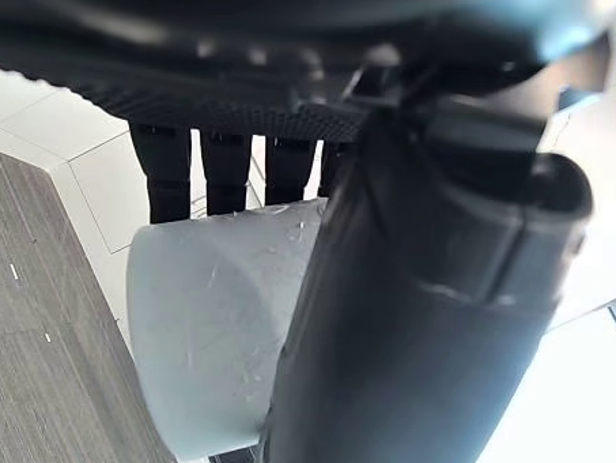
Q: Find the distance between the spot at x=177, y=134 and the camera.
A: Roughly 5.2 inches from the viewpoint.
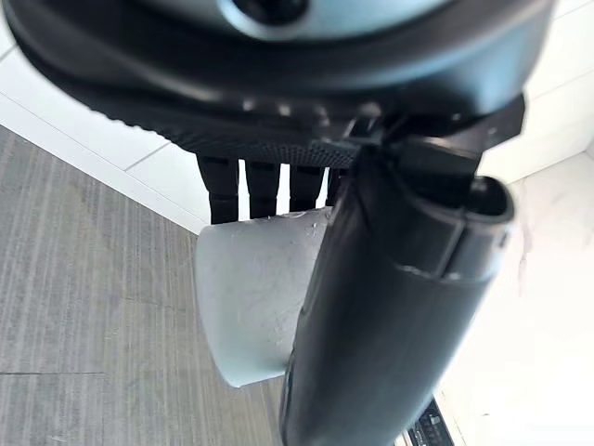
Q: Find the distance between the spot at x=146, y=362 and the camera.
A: Roughly 35.4 inches from the viewpoint.
